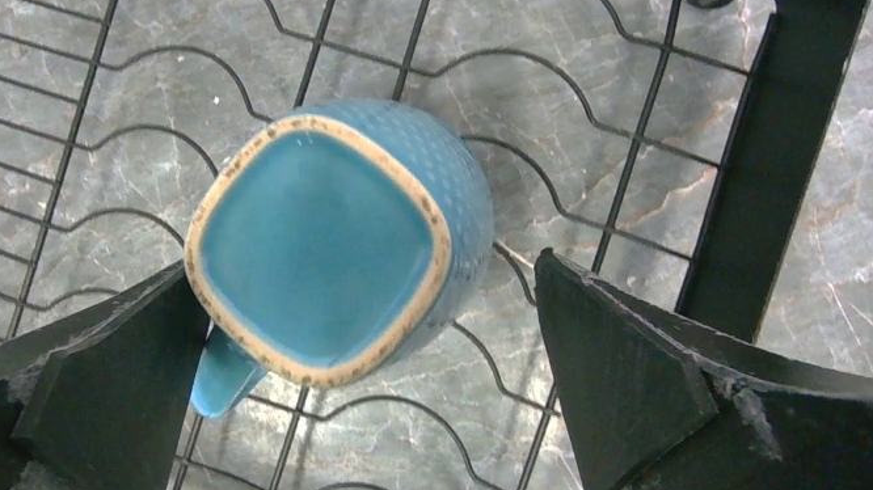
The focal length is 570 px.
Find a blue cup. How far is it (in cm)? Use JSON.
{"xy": [330, 241], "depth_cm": 11.7}
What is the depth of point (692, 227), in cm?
22.7
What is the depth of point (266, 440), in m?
0.244
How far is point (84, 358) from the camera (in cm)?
8.5
